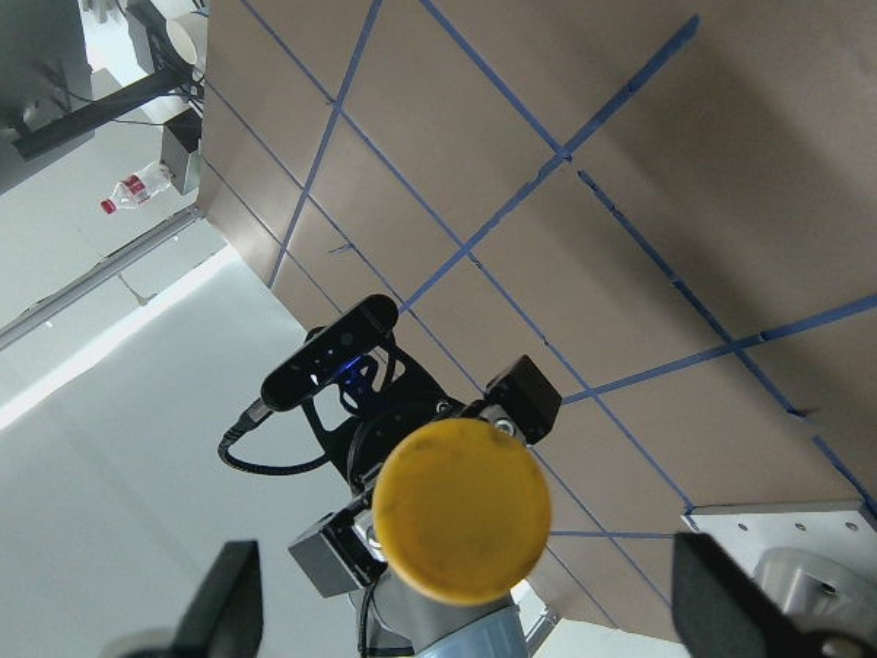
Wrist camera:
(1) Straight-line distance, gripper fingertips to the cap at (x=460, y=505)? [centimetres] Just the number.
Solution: 3.0
